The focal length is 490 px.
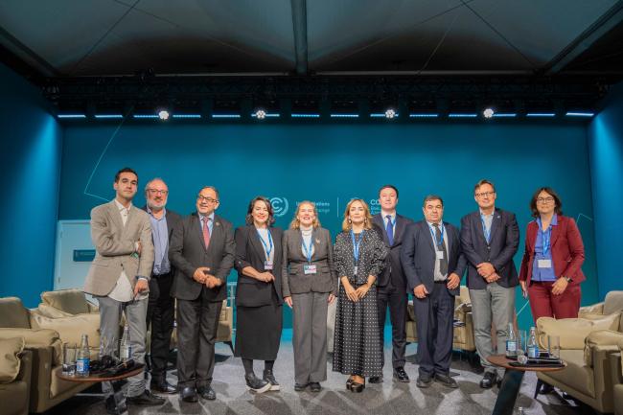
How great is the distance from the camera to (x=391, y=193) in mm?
4629

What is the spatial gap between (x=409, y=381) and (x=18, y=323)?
10.3 ft

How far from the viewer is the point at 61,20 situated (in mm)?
6020

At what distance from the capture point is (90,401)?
3.69m

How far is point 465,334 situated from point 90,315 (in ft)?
12.1

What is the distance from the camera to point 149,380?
14.6ft

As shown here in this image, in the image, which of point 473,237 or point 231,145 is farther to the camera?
point 231,145

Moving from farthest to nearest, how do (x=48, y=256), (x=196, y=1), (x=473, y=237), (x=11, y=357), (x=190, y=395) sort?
(x=48, y=256) > (x=196, y=1) > (x=473, y=237) > (x=190, y=395) > (x=11, y=357)

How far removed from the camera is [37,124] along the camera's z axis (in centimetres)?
736

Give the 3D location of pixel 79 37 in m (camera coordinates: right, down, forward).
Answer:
(-3.12, -2.28, 6.52)

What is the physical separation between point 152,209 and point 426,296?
2.47 meters

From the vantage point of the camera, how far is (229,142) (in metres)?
8.18

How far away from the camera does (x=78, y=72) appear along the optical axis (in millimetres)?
7562

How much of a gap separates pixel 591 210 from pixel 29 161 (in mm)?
8816

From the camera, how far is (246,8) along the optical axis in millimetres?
5836

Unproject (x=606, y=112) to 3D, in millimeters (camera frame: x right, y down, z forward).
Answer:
(4637, -1493, 7633)

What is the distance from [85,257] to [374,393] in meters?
5.76

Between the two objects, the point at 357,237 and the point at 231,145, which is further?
the point at 231,145

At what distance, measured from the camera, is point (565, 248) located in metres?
4.08

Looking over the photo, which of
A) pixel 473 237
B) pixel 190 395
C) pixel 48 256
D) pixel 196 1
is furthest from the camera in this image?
pixel 48 256

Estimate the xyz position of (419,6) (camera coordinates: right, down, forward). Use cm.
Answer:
(131, -245, 590)

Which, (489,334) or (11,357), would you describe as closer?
(11,357)

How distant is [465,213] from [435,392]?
4542 millimetres
